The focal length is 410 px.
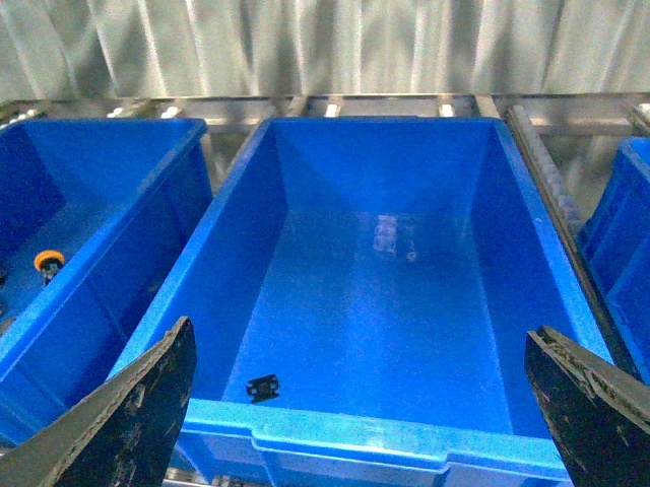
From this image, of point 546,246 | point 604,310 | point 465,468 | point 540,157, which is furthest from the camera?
point 540,157

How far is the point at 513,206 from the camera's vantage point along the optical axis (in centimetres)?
47.0

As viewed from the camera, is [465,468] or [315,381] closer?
[465,468]

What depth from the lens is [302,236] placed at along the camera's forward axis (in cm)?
67.7

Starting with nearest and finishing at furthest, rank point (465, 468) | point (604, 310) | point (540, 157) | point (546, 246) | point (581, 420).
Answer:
point (581, 420) → point (465, 468) → point (546, 246) → point (604, 310) → point (540, 157)

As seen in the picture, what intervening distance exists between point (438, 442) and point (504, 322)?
0.279m

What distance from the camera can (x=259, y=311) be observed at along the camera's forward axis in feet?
1.800

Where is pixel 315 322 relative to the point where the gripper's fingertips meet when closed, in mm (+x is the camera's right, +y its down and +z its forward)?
(-21, 75, 431)

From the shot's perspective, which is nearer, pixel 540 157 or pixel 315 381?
pixel 315 381

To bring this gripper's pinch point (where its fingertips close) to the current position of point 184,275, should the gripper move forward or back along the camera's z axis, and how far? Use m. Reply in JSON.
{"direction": "forward", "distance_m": 0.266}

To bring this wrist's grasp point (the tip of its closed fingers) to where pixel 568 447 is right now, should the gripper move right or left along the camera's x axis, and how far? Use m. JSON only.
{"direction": "right", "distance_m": 0.043}

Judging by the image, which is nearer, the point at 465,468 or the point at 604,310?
the point at 465,468

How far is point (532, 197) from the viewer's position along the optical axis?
1.429ft

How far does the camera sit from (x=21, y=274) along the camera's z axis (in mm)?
628

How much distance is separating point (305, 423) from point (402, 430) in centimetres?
5.8

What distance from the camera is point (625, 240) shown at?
1.581 ft

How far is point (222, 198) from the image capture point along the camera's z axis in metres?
0.465

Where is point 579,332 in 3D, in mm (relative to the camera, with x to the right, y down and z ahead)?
(183, 61, 290)

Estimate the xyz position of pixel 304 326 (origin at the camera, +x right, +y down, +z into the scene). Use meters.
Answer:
(-0.027, 0.101, 0.527)

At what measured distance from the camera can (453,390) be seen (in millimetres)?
452

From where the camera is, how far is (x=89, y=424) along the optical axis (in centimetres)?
6.6

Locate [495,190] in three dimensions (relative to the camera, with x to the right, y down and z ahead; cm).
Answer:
(23.2, -7.9, 55.0)

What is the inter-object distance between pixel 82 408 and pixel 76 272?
14.22 inches

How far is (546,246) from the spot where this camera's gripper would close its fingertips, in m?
0.330

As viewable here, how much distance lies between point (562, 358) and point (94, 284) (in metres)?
0.430

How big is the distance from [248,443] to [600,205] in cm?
53.9

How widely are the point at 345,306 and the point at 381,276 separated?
79 mm
